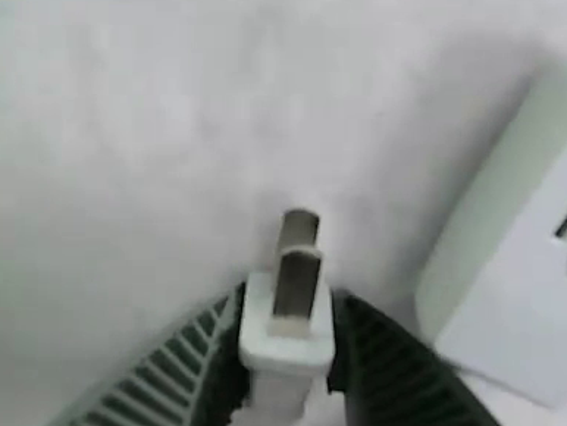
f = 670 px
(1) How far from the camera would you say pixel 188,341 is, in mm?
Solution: About 116 mm
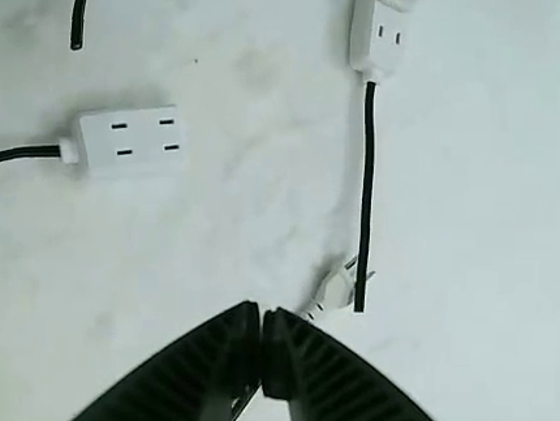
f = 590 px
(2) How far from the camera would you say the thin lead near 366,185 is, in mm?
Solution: About 320 mm
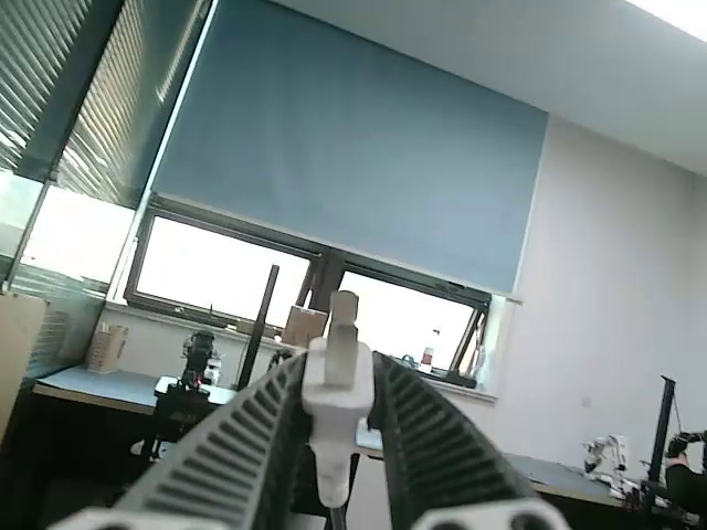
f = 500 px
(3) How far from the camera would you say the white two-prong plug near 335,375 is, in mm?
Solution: About 114 mm
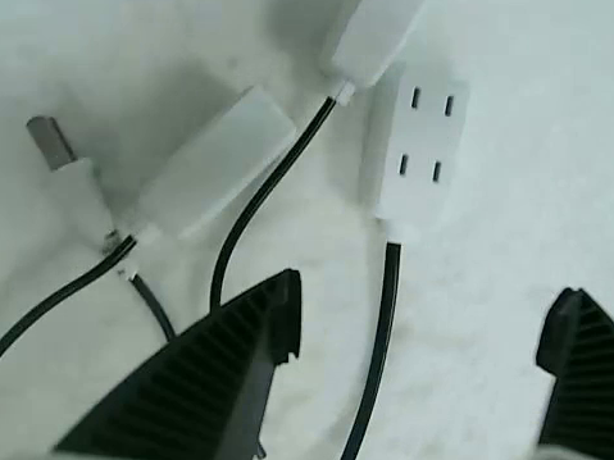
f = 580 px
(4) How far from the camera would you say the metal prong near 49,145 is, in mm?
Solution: About 195 mm
